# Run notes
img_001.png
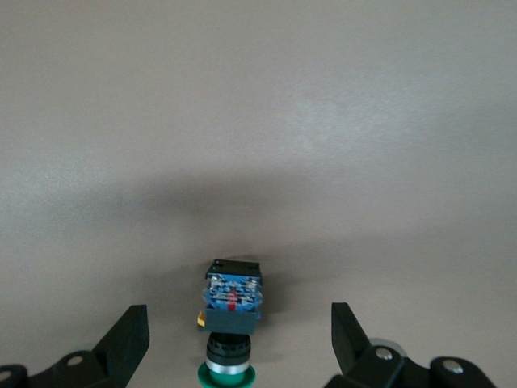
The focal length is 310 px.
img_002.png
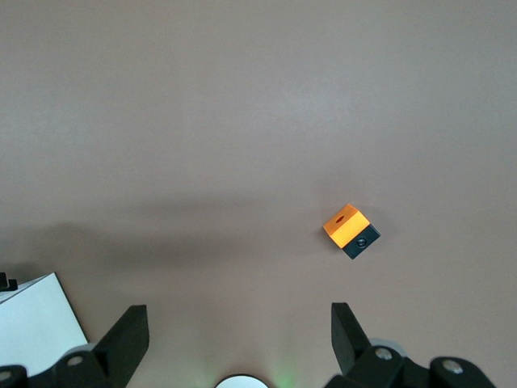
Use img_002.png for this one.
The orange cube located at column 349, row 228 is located 44.5 centimetres from the end effector's fingertips.
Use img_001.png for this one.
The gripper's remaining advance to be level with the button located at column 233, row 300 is 3.1 centimetres.
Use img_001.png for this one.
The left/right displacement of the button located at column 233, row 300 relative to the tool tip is 0.6 centimetres left.
